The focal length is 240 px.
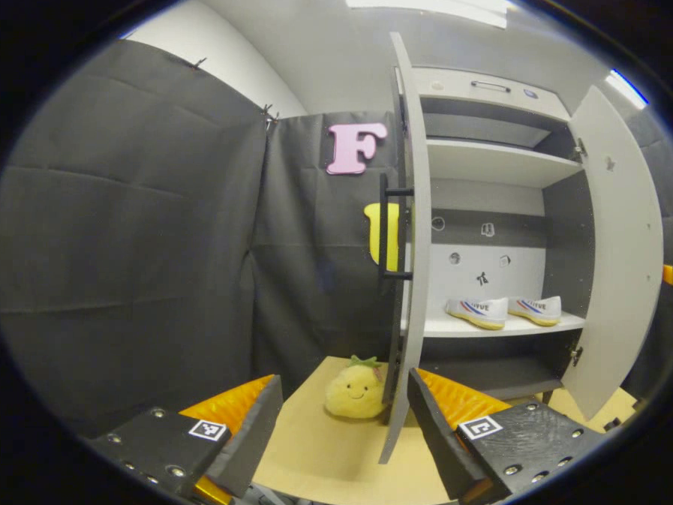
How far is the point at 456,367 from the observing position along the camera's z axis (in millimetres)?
674

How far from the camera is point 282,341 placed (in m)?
1.132

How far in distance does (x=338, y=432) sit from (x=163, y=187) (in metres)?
1.098

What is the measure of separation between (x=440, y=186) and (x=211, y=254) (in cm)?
91.1

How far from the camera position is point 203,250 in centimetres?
84.2

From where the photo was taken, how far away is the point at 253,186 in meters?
1.127

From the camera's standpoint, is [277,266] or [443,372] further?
[277,266]

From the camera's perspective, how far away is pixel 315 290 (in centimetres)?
109.1

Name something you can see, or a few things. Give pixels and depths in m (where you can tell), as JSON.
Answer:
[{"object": "light wooden worktop", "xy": [322, 449]}, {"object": "yellow plush pineapple", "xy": [356, 389], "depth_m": 0.632}]

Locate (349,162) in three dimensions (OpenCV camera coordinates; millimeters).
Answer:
(63, -505, 1111)

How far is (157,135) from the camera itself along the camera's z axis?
0.573m

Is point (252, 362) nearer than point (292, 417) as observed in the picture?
No

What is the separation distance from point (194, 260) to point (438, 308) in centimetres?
87.9

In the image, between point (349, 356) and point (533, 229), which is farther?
point (349, 356)

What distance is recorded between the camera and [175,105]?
1.969 feet

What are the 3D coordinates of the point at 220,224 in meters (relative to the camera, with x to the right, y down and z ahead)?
(-0.491, -0.136, 0.927)

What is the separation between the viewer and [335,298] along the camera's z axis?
1076mm

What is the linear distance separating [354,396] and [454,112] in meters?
1.026
